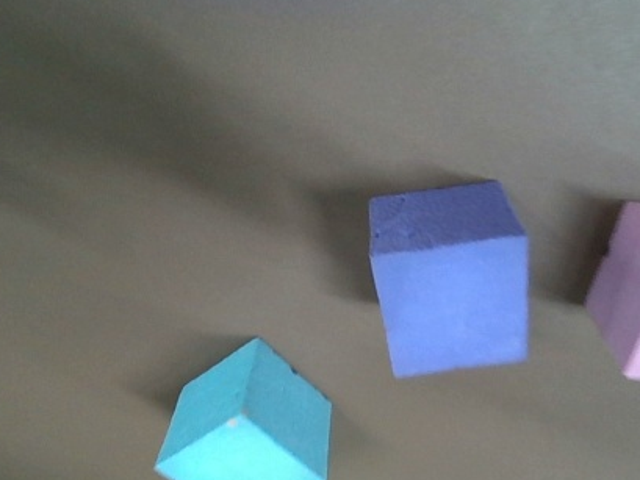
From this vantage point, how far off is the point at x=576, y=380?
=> That's 0.33 meters.
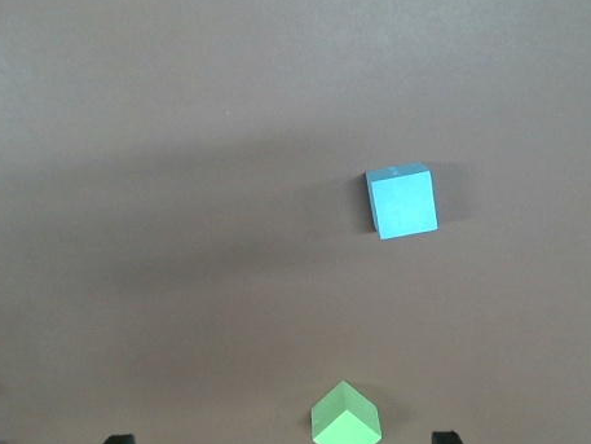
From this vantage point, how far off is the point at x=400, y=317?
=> That's 0.59 meters.
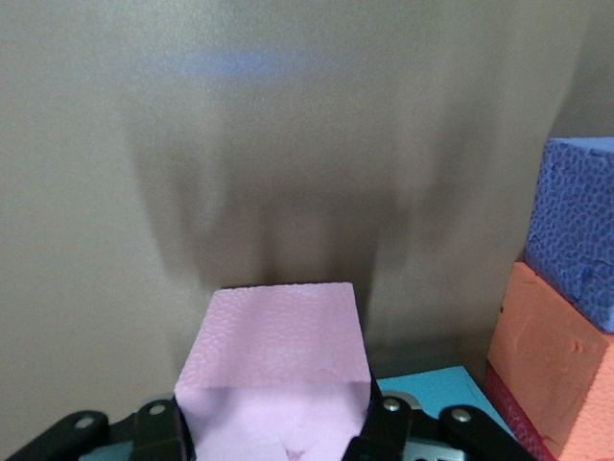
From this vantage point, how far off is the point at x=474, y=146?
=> That's 0.16 meters.
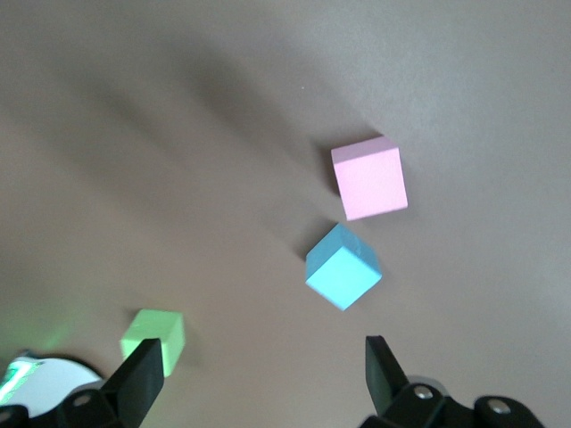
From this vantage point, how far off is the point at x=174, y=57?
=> That's 0.35 meters.
